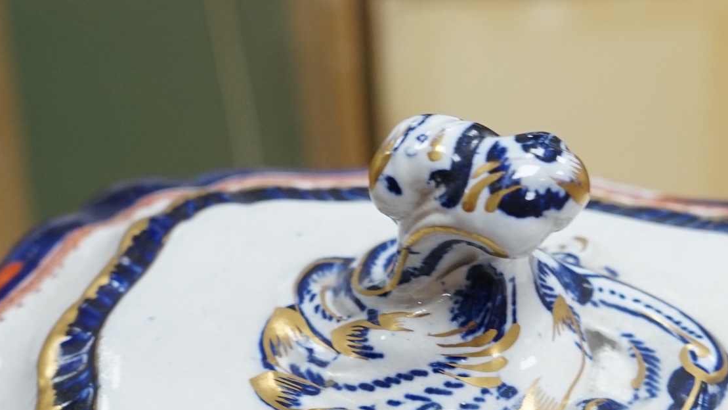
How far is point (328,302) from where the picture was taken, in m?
0.42 m
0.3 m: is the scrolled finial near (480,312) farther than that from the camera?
yep
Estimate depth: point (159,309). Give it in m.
0.43 m
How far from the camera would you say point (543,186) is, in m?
0.39 m
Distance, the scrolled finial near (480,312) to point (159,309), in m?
0.07 m
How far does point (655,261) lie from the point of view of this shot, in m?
0.44 m
